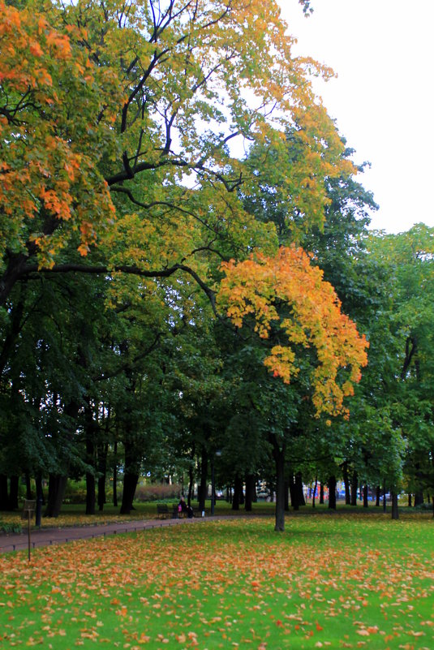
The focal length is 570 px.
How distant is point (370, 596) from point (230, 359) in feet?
29.1

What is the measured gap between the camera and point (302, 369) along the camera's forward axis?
1527 centimetres

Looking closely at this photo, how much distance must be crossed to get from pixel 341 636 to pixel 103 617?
111 inches

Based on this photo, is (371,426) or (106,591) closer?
(106,591)

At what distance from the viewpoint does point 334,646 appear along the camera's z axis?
5711mm

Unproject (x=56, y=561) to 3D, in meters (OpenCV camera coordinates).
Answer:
(-3.20, 4.71, 11.39)

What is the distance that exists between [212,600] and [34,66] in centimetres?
761

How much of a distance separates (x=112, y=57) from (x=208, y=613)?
942cm

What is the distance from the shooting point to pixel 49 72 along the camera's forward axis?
27.5 feet

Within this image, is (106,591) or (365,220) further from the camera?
(365,220)

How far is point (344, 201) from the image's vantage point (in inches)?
872

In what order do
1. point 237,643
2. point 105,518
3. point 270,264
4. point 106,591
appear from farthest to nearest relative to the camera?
1. point 105,518
2. point 270,264
3. point 106,591
4. point 237,643

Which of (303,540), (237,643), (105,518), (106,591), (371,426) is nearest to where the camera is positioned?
(237,643)

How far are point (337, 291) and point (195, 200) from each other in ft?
21.1

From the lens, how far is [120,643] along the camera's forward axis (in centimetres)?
581

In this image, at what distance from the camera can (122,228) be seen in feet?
50.6

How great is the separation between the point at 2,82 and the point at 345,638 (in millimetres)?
8580

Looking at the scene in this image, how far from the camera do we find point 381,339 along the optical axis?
777 inches

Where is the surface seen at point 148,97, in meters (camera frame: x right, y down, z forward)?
(-1.42, -4.68, 11.79)

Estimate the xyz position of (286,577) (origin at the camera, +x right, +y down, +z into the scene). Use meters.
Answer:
(1.16, 4.19, 9.50)

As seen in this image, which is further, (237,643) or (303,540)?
(303,540)

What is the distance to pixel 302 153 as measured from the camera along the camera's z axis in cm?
1223

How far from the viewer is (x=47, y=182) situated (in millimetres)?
8961
